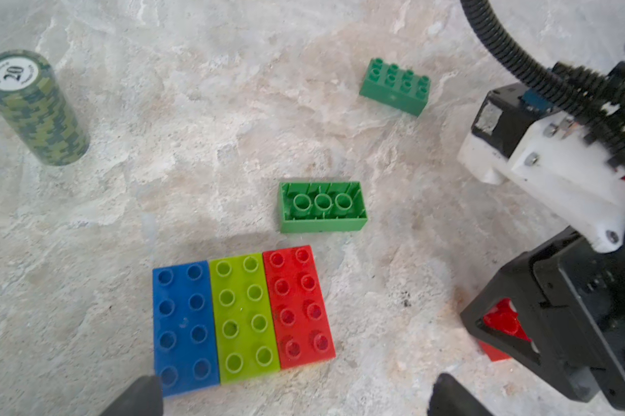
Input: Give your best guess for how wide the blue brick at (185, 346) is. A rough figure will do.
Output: 30 mm
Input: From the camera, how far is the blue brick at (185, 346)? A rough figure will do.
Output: 176 mm
